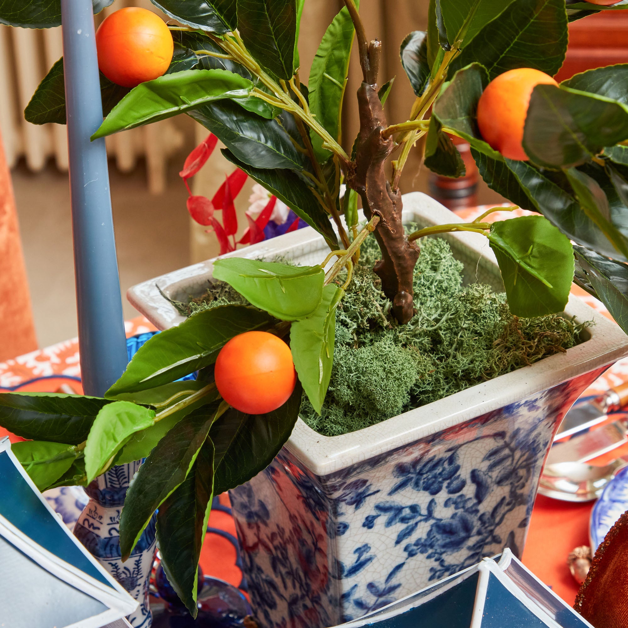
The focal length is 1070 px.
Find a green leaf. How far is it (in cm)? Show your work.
Location: (187, 527)
Edges: (192, 615), (207, 438)
Apparent size = √((207 - 192)² + (615 - 438)²) = 178 px
True size ≈ 7.7 cm
Depth = focal length × true size / apparent size = 1070 × 7.7 / 178 = 46.3 cm
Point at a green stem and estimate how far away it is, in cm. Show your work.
Location: (450, 228)
Edges: (407, 236), (489, 224)
Apparent size = √((489 - 407)² + (236 - 224)²) = 83 px
True size ≈ 4.3 cm
Depth = focal length × true size / apparent size = 1070 × 4.3 / 83 = 55.4 cm
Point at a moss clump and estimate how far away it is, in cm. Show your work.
Location: (419, 346)
Edges: (180, 311), (585, 324)
Apparent size = √((585 - 180)² + (324 - 311)²) = 405 px
True size ≈ 22.5 cm
Depth = focal length × true size / apparent size = 1070 × 22.5 / 405 = 59.4 cm
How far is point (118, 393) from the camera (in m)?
0.462
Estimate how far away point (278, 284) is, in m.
0.459
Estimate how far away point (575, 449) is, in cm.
75.4
